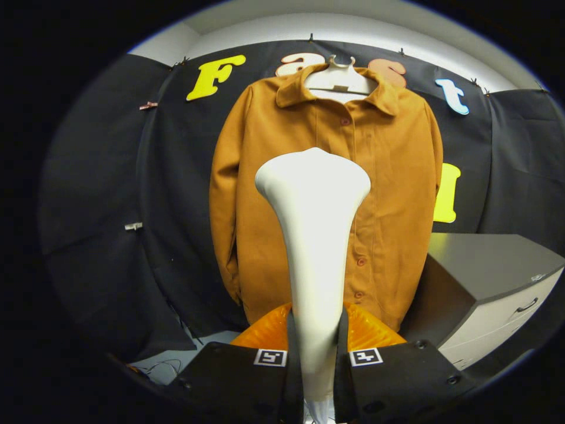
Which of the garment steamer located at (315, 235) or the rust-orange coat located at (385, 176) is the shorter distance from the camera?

The garment steamer.

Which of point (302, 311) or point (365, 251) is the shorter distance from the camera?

Point (302, 311).

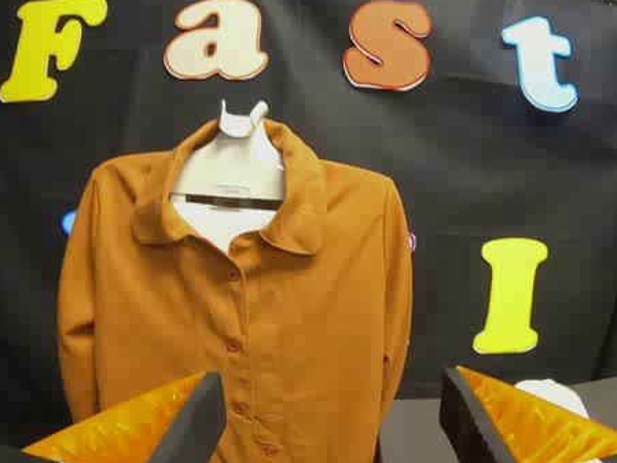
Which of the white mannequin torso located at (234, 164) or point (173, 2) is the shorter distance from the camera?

The white mannequin torso located at (234, 164).

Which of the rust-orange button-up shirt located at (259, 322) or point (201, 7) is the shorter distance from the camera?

The rust-orange button-up shirt located at (259, 322).

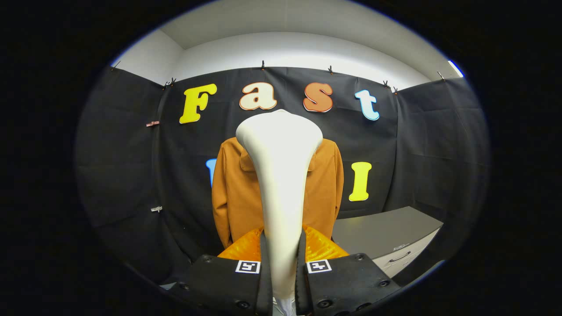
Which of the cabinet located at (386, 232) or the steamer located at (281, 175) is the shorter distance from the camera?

The steamer.

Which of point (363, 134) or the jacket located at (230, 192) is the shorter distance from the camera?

The jacket located at (230, 192).

